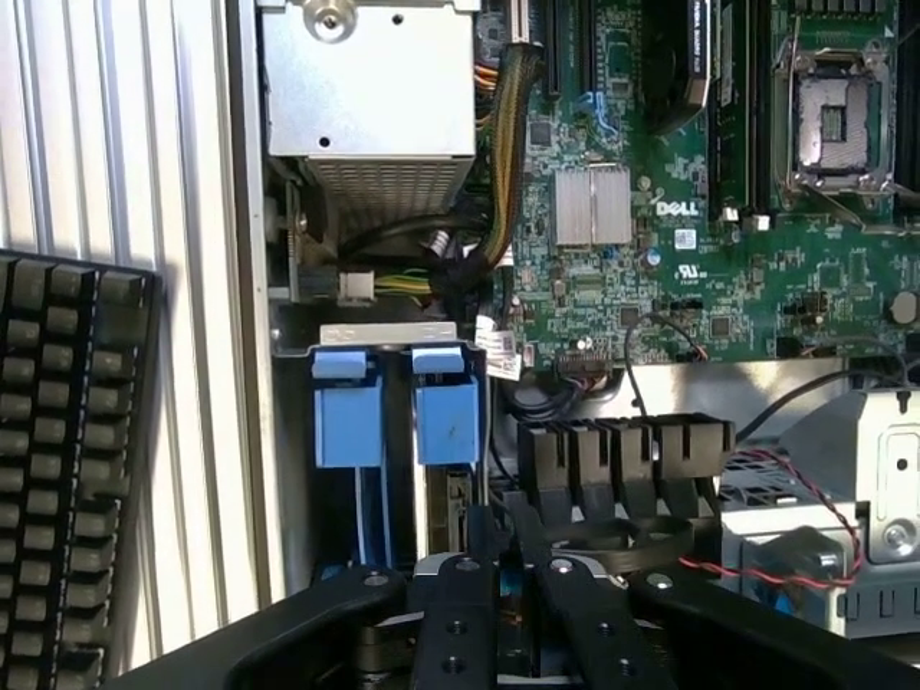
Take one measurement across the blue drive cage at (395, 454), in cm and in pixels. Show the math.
Real size ≈ 5.5 cm
Endpoints: (316, 458), (482, 451)
Apparent size = √((482 − 316)² + (458 − 451)²) = 166 px
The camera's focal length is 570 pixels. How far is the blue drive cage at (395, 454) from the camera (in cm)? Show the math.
Distance from the camera = focal length × real size ÷ apparent size = 570 × 5.5 ÷ 166 = 18.9 cm
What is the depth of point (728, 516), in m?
0.269
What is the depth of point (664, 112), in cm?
28.7
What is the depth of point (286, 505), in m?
0.180
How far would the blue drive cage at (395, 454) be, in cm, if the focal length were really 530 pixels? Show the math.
Distance from the camera = focal length × real size ÷ apparent size = 530 × 5.5 ÷ 166 = 17.6 cm
